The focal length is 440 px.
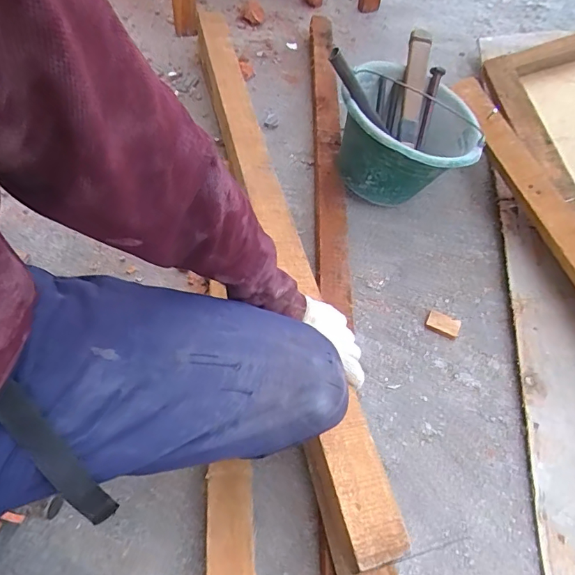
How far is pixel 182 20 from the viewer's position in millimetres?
1179

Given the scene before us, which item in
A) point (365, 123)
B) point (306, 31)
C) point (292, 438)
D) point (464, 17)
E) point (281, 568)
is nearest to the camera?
point (292, 438)

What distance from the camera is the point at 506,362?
0.694 metres

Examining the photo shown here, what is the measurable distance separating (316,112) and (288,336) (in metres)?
0.700

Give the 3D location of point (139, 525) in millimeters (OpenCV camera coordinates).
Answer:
(-188, 302, 560)

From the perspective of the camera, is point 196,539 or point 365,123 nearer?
point 196,539

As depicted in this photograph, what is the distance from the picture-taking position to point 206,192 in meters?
0.356

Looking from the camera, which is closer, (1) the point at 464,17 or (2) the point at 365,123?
(2) the point at 365,123

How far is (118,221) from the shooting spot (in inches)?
11.64

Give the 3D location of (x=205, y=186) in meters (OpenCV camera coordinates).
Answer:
(-0.066, -0.081, 0.352)

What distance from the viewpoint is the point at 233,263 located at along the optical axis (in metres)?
0.427

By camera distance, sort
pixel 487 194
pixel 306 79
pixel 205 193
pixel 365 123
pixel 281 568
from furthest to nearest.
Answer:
pixel 306 79, pixel 487 194, pixel 365 123, pixel 281 568, pixel 205 193

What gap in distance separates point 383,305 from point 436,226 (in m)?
0.219

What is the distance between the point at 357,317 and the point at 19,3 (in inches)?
24.80

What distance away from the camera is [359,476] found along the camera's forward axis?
1.584 ft

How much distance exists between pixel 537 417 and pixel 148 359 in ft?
1.827

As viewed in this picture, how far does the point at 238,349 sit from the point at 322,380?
86 mm

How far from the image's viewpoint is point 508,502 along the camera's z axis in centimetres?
58.4

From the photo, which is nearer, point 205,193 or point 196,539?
point 205,193

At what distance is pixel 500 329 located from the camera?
72.7 centimetres

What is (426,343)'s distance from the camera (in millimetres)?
711

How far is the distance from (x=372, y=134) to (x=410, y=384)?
400 mm

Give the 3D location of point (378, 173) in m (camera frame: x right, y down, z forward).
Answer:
(0.162, -0.203, 0.778)
